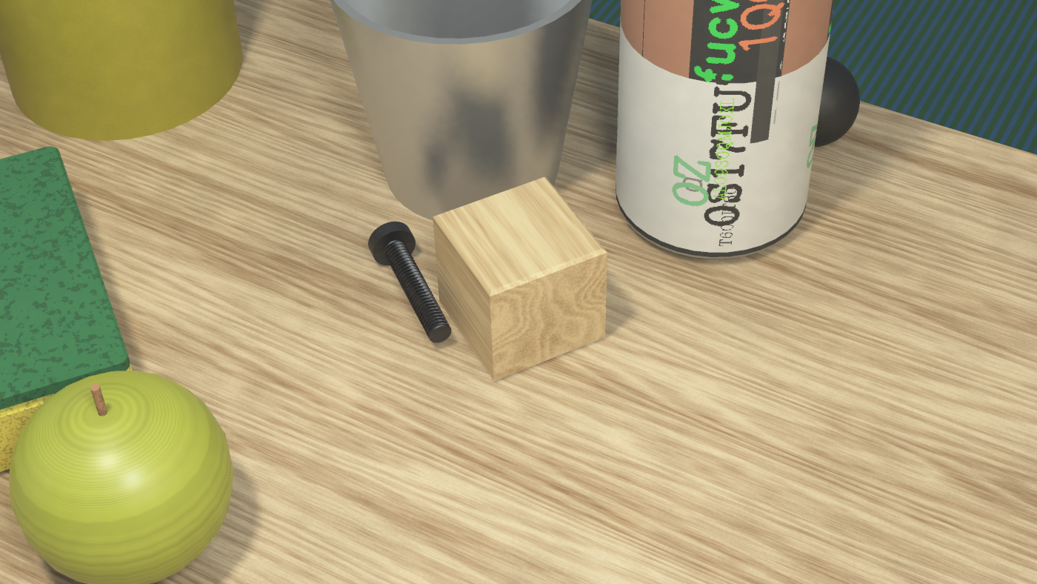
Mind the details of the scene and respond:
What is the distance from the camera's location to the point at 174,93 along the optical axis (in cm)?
59.7

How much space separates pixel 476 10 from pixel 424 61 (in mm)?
85

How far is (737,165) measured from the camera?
0.516 metres

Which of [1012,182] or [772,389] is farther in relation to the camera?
[1012,182]

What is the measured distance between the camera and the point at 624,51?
0.515 m

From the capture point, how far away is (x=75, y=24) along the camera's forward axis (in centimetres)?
56.5

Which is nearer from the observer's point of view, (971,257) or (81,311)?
(81,311)

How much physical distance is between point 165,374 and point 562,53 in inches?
6.39

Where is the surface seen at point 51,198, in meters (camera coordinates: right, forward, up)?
(-0.152, 0.531, 0.030)

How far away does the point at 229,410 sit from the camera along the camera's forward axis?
1.665 feet

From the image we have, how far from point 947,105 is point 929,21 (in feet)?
0.576

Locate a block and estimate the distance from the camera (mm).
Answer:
(521,277), 489 mm

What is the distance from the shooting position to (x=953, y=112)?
1992 millimetres

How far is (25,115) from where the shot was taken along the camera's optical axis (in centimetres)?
61.3

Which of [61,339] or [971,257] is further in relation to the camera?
[971,257]

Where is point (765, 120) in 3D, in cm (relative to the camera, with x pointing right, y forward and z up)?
(7.7, 50.5, 5.3)

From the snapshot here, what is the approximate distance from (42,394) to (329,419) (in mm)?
86

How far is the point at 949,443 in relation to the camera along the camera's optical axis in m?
0.492
